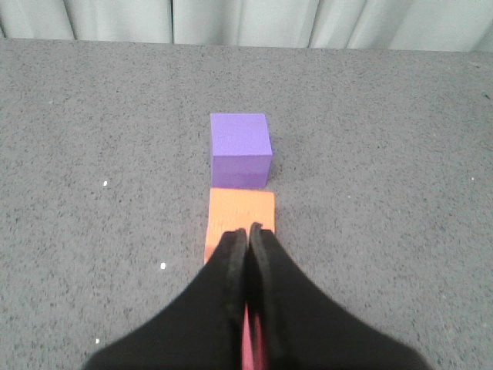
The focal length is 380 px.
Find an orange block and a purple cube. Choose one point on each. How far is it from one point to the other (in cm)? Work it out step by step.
Orange block: pixel (235, 208), depth ≈ 33.4 cm
Purple cube: pixel (242, 149), depth ≈ 37.9 cm
Difference in the image plane ≈ 5.4 cm
Depth difference = 37.9 - 33.4 = 4.5 cm
Distance = √(difference in the image plane² + depth difference²) = √(5.4² + 4.5²) = 7.0 cm
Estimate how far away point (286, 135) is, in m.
0.479
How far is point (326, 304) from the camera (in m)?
0.076
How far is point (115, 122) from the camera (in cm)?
46.5
